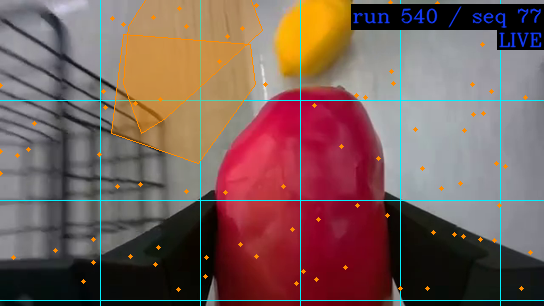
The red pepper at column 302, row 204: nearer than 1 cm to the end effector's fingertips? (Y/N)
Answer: N
